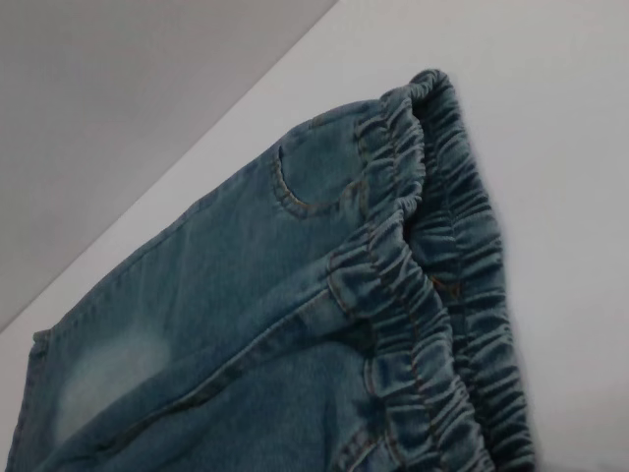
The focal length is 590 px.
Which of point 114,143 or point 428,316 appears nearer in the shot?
point 428,316

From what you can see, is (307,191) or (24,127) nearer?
(307,191)

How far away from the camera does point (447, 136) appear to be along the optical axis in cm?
29.8

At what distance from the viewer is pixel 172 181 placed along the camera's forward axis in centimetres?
54.6

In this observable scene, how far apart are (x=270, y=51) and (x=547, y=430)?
14.11 inches

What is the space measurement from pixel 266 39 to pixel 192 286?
0.652 feet

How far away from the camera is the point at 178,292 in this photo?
1.413ft

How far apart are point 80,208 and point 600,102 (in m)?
0.493

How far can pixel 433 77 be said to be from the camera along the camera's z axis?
0.320 m

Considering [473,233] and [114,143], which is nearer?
[473,233]

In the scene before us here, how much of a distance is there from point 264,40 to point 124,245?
241 millimetres

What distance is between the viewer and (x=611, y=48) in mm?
258

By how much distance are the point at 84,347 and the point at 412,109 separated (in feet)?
1.150

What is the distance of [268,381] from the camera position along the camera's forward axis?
0.294 meters

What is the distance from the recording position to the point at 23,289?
68.8 centimetres

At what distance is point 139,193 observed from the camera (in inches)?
23.07

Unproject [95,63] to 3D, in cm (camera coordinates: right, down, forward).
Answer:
(-17.3, -13.2, 45.7)

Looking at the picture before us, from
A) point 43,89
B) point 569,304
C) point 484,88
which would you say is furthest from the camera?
point 43,89

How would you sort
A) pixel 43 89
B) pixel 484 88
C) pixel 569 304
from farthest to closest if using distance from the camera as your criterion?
pixel 43 89, pixel 484 88, pixel 569 304

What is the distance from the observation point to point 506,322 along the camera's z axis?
0.237 metres

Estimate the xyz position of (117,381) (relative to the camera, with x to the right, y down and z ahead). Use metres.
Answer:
(-0.151, 0.106, 0.441)

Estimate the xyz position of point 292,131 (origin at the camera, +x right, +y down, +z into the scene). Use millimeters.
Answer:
(-21, -71, 402)

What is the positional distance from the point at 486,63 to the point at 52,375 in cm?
44.6
